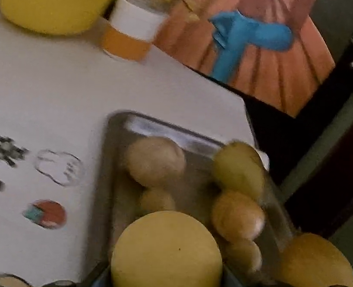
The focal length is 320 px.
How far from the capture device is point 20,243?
0.183 metres

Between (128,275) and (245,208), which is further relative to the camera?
(245,208)

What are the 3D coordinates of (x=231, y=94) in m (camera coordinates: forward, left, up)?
(0.613, -0.106, 0.096)

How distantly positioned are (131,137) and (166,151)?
75 millimetres

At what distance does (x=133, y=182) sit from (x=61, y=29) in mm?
292

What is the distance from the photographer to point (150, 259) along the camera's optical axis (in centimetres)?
12.5

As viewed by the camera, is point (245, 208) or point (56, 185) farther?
point (245, 208)

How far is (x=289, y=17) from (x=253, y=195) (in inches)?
29.09

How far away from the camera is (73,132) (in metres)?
0.301

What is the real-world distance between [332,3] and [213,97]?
0.607m

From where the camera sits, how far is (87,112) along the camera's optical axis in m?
0.338

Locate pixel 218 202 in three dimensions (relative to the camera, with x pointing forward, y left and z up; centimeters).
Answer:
(26.8, -3.6, -5.0)

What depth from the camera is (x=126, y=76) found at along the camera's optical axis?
455 millimetres

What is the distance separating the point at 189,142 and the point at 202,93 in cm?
20.4

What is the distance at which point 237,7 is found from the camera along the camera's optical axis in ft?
2.710

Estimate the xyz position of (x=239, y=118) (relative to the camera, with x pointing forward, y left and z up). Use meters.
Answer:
(0.533, -0.105, 0.043)

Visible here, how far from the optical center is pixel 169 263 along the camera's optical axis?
124 millimetres

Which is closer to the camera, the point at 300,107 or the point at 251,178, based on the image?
the point at 251,178

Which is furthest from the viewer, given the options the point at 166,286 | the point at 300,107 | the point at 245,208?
the point at 300,107

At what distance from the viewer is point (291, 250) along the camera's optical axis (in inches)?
6.93

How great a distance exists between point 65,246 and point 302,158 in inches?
44.09

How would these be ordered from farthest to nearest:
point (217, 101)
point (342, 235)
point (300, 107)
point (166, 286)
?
point (300, 107) → point (342, 235) → point (217, 101) → point (166, 286)

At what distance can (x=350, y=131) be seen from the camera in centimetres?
96.6
